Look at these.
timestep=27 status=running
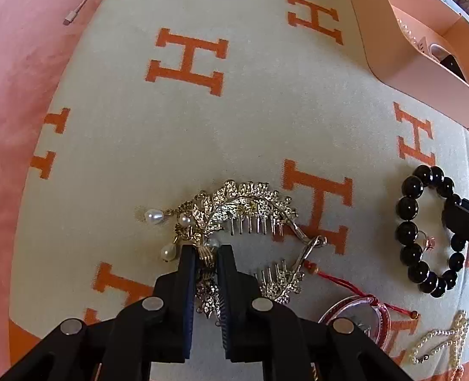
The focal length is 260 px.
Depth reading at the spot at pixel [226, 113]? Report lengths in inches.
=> 5.6 in.
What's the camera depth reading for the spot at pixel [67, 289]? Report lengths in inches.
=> 4.5 in.
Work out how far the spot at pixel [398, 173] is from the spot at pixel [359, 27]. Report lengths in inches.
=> 4.9 in.
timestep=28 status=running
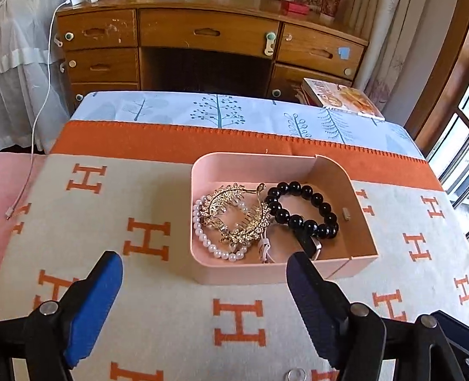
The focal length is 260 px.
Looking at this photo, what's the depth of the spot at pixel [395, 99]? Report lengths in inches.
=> 33.3 in.
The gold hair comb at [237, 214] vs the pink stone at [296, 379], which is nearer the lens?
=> The pink stone.
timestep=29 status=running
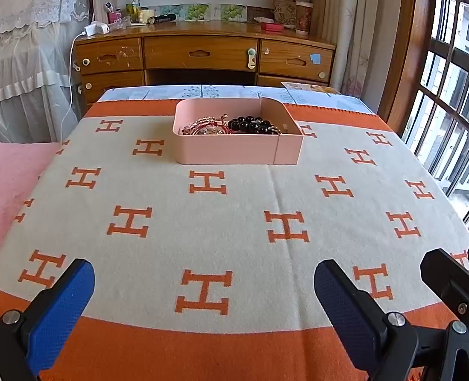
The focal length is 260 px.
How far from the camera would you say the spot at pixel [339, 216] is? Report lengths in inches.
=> 12.0 in.
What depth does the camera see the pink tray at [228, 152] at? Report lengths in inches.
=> 13.8 in.
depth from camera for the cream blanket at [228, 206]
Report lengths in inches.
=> 12.0 in.
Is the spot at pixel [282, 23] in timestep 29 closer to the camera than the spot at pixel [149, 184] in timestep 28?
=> No.
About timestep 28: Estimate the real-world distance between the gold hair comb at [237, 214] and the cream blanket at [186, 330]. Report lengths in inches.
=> 5.1 in.
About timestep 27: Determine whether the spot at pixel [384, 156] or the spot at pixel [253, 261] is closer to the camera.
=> The spot at pixel [253, 261].
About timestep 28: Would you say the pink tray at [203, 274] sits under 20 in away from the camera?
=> Yes.
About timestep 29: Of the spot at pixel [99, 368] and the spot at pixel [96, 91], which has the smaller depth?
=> The spot at pixel [99, 368].
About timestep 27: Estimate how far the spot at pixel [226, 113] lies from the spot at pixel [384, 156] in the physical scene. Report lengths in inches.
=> 4.2 in.
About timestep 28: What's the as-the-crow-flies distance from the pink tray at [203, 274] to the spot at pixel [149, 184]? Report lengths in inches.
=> 5.3 in.
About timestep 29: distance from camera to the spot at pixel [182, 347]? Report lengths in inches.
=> 7.2 in.
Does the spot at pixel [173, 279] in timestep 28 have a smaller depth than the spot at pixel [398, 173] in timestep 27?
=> No.
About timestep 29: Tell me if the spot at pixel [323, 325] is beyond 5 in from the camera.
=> Yes.
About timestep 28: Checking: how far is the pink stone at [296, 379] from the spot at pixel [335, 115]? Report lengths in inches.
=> 17.1 in.
